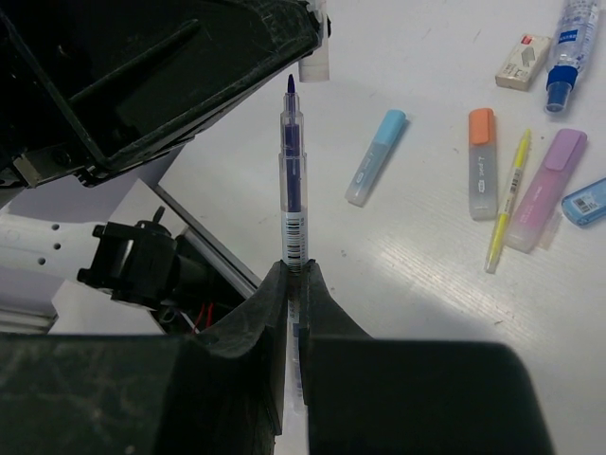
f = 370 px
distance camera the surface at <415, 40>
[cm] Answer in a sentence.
The estimated depth of the surface at <415, 40> from the camera is 47.0 centimeters.
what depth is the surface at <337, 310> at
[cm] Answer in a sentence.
The surface at <337, 310> lies at roughly 9.6 centimeters from the camera.
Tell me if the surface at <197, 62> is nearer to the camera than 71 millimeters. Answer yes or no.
no
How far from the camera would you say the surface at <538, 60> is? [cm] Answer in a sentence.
The surface at <538, 60> lies at roughly 36.1 centimeters from the camera.
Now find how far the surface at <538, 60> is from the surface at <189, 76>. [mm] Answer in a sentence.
From the surface at <189, 76> to the surface at <538, 60> it is 376 millimeters.
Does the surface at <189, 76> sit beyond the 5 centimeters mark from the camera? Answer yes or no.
yes
